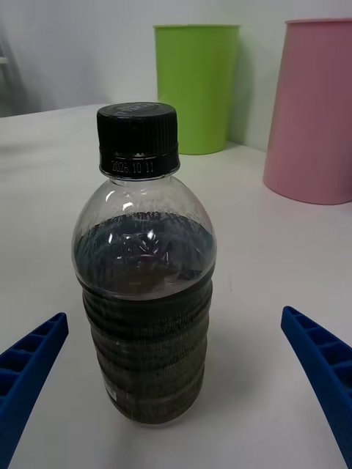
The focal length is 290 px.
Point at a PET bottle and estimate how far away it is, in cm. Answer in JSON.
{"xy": [143, 294], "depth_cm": 11.4}
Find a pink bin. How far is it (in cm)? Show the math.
Pixel: (312, 110)
Edges: (307, 20), (307, 203)
Apparent size = 203 − 20 = 183 px
Actual size ≈ 22.6 cm
Distance from the camera = focal length × actual size / apparent size = 290 × 22.6 / 183 = 35.8 cm
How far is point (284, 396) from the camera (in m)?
0.196
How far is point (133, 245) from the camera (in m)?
0.113
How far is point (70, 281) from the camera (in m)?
0.290
